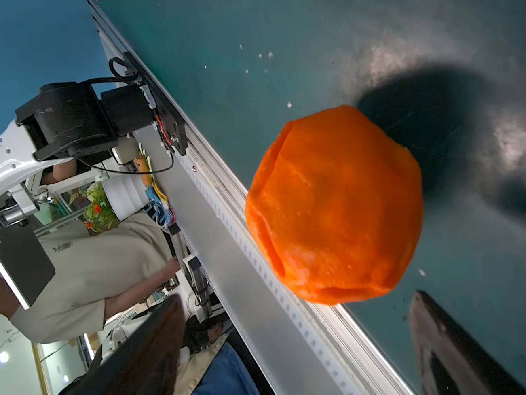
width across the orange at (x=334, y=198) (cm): 6.1
